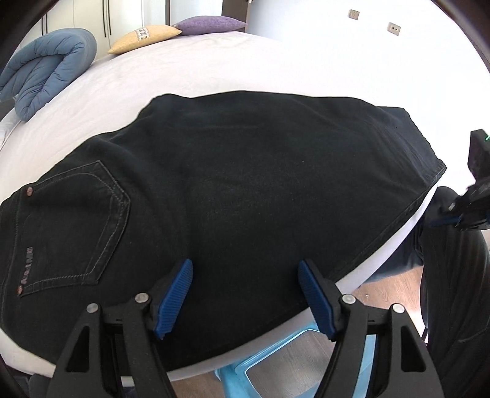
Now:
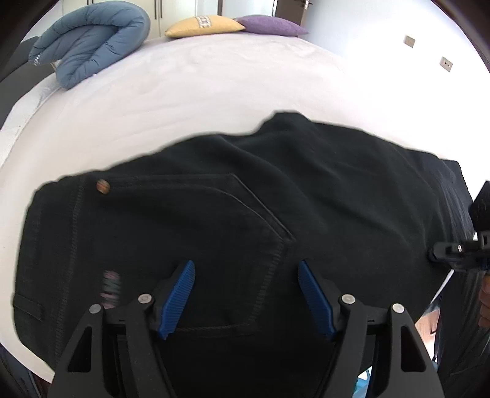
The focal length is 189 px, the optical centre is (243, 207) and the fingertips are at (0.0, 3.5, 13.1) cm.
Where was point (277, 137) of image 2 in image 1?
[140, 122]
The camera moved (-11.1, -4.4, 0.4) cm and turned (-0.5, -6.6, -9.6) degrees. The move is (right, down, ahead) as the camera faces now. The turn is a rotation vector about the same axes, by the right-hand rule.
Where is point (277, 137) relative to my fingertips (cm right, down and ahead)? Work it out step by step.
In image 1: (140, 122)
Lens distortion: too large to triangulate
Depth ≈ 17.6 cm
Right of the camera ≈ 3.3 cm
Down from the camera ≈ -7.1 cm
From the fingertips = (right, down, depth) − fingertips = (3.3, -7.1, 17.6) − (0.0, 3.5, 13.1) = (3.3, -10.6, 4.5) cm
Between the fingers? no
